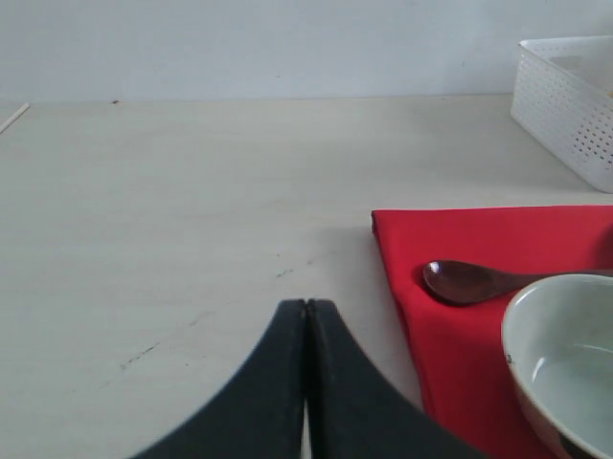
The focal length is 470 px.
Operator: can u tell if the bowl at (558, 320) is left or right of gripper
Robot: right
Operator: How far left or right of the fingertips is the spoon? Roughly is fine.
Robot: About 11 centimetres right, I think.
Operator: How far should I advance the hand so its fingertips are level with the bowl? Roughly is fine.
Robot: That'd be 15 centimetres.
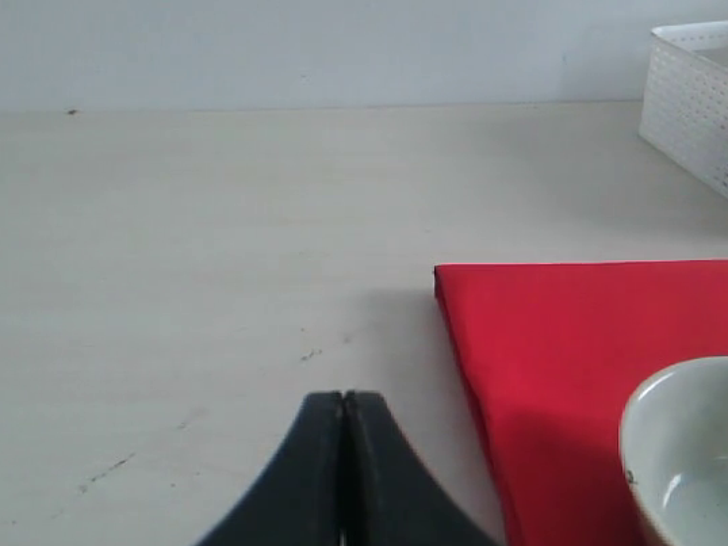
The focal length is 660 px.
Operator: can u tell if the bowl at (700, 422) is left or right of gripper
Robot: right
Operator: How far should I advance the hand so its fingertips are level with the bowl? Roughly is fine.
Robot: That'd be 14 centimetres.
